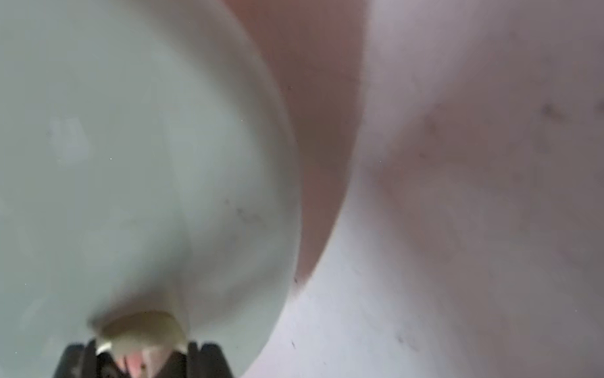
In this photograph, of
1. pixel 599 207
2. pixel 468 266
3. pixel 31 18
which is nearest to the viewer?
pixel 31 18

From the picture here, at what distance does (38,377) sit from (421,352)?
0.09 metres

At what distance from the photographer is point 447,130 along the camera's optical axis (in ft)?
0.29

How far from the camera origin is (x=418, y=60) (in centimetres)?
8.7

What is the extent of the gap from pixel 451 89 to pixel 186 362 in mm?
70

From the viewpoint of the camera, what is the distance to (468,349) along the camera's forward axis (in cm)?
10.4

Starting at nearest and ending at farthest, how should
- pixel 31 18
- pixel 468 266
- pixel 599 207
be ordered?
pixel 31 18 → pixel 599 207 → pixel 468 266

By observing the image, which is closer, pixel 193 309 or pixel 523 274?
pixel 523 274

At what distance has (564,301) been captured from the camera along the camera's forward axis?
0.261 ft

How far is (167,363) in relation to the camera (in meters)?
0.09

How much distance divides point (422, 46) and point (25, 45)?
6.6cm

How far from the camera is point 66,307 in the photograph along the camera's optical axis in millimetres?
92

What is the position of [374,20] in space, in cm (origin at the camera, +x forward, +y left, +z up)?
(9.4, -1.3, 3.1)

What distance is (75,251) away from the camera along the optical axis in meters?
0.08

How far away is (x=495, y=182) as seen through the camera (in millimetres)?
83

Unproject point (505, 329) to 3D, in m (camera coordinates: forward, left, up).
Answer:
(0.093, -0.031, -0.020)

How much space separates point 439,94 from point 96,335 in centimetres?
8.5

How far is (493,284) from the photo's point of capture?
3.62 inches

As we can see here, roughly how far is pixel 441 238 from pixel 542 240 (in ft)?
0.07

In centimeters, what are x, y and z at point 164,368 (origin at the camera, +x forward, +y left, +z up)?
(9.3, 2.8, -3.4)

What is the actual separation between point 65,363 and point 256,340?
6.4cm

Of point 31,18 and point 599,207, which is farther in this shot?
point 599,207

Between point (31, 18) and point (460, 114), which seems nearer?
point (31, 18)
